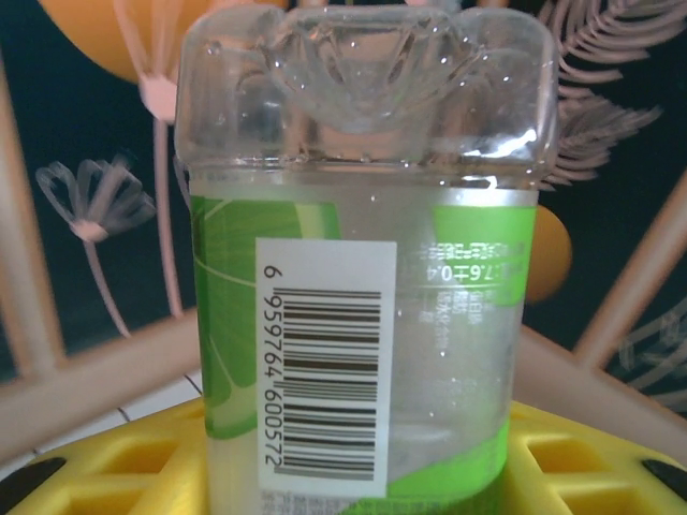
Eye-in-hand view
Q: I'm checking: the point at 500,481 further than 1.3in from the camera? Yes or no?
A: yes
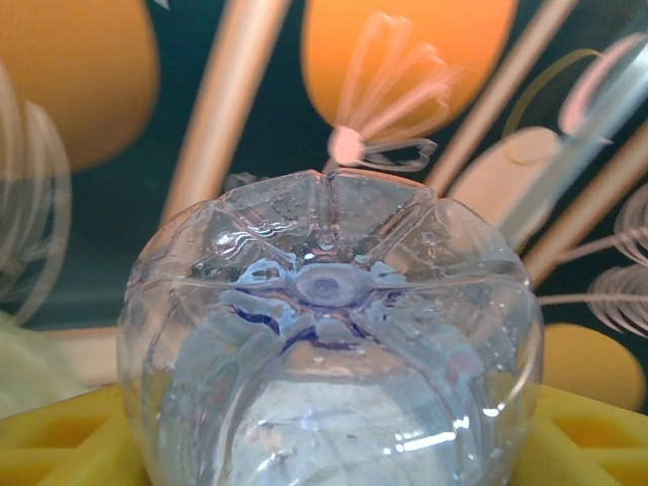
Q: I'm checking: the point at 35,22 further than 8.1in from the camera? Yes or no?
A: yes
